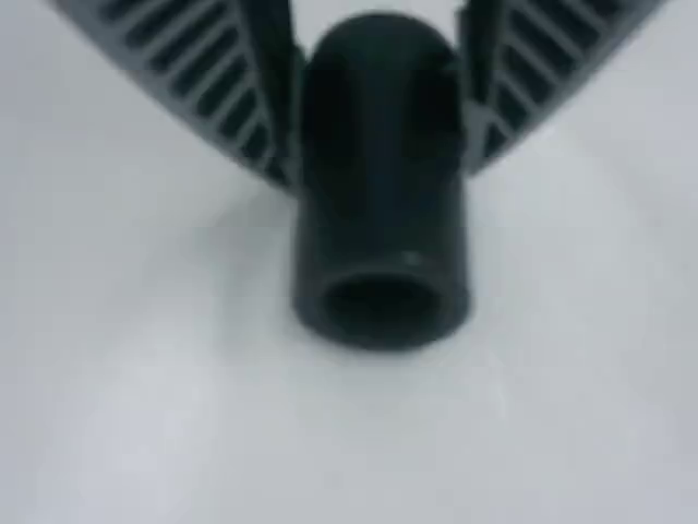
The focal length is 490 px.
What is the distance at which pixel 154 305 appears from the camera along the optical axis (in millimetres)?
136

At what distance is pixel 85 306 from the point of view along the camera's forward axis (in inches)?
5.34

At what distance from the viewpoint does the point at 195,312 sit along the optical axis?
0.137m

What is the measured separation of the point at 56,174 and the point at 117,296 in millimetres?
35

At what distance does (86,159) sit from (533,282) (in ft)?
0.402

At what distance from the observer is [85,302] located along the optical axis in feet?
0.445

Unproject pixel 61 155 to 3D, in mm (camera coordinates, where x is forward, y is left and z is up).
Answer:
(128, 72, 25)

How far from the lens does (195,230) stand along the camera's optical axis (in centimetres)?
13.0

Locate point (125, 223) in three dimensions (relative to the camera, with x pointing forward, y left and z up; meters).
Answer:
(0.131, 0.057, 0.008)

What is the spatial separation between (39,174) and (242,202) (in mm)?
52

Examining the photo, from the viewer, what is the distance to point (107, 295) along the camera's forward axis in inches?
5.33

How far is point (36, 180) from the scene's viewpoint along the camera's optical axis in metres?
0.128

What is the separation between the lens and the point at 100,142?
5.09 inches

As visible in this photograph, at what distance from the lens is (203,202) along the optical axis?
5.14 inches

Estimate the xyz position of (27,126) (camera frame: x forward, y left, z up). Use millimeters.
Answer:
(128, 81, 33)
